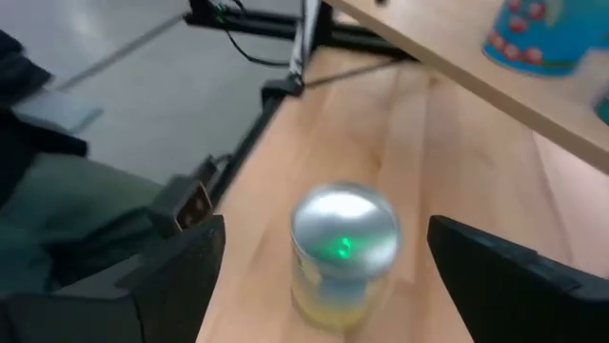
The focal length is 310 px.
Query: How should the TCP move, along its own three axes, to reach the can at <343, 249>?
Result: right 0.5 in, down 1.8 in, forward 2.1 in
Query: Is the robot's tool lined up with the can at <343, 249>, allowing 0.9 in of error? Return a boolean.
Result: false
